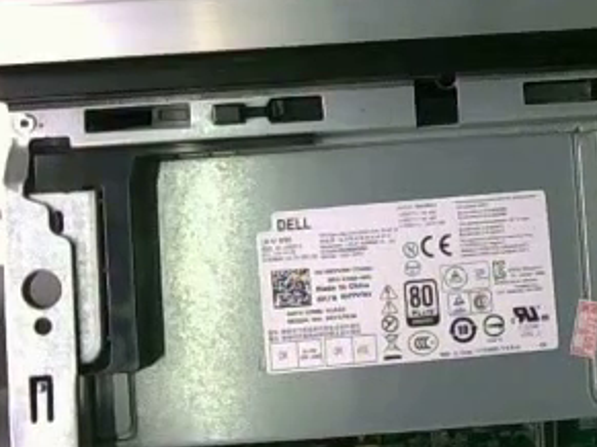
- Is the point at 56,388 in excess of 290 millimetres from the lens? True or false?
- False
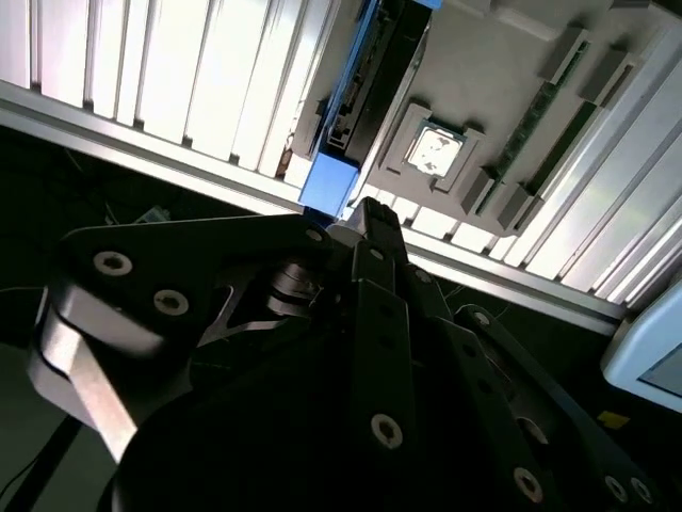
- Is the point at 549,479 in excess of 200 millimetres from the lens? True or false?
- False
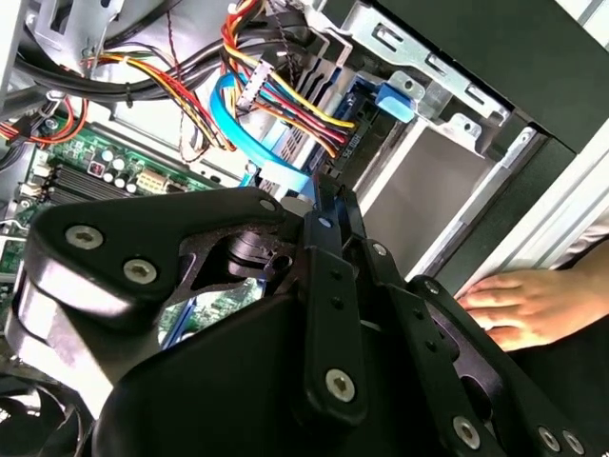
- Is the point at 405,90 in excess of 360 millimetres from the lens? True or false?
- False
